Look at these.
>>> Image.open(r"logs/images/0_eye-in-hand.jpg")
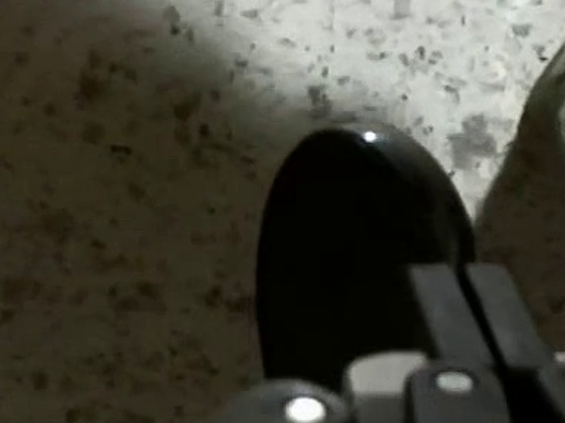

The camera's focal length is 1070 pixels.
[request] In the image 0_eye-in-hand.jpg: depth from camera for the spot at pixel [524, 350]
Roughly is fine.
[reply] 140 mm.
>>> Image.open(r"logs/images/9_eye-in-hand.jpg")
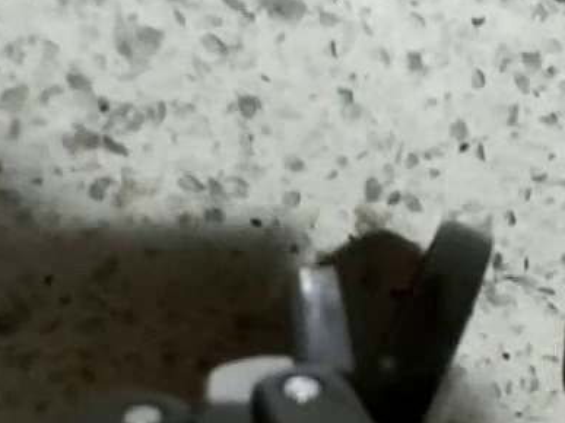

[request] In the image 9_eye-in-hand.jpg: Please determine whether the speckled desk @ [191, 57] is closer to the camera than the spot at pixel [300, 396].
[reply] No.
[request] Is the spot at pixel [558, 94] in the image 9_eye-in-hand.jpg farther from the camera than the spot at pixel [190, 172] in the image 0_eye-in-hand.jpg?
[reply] No.
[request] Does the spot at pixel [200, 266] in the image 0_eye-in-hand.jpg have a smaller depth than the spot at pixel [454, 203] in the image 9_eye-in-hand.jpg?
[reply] No.
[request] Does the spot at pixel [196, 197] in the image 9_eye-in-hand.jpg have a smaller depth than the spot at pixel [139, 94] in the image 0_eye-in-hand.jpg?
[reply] Yes.
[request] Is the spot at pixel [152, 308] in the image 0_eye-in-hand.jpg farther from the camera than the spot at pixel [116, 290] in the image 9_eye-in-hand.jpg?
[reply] Yes.
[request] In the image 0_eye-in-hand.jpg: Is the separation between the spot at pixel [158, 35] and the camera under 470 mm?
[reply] Yes.
